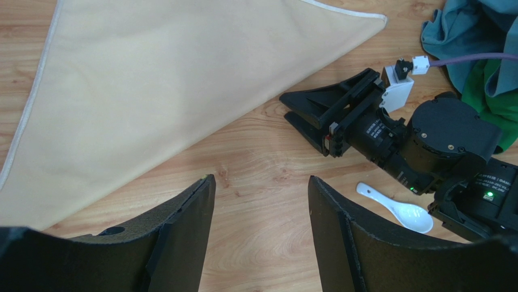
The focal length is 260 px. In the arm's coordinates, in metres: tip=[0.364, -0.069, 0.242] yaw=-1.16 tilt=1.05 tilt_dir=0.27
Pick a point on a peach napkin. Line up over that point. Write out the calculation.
Peach napkin: at (152, 91)
Where the gripper would land: (222, 186)
Gap right in the image ≈ -0.102 m
Gap up in the image ≈ 0.127 m
Image right, in the arm's axes = (cos(yaw), sin(yaw)) = (cos(-1.16), sin(-1.16)) = (0.399, -0.917)
Image up, in the arm's axes = (-sin(yaw), cos(yaw)) = (0.917, 0.399)
Move = gap right × image right + gap up × image up = -0.102 × (0.399, -0.917) + 0.127 × (0.917, 0.399) = (0.076, 0.144) m
New position = tip + move = (0.364, -0.069) + (0.076, 0.144) = (0.440, 0.075) m
Length of the move = √(0.076² + 0.144²) = 0.163 m
Lined up already (within 0.02 m)? 0.163 ≥ 0.02, so no
